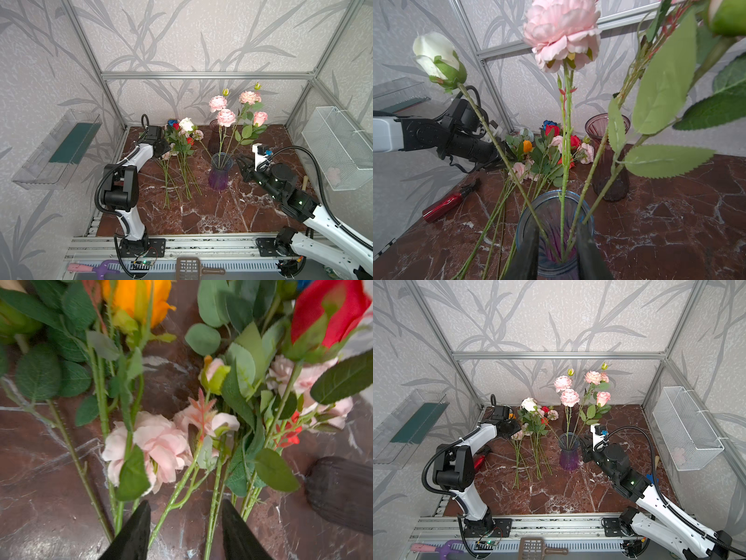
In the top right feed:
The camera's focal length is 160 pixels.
Q: How much distance separates the camera from the red spray bottle at <444, 205>?
A: 529 mm
Q: Tell me the distance between the white rose at <437, 52> and the red spray bottle at <444, 205>.
A: 527 mm
Q: what's the gap in depth from the point at <687, 80> to the white rose at <437, 52>
A: 90 mm
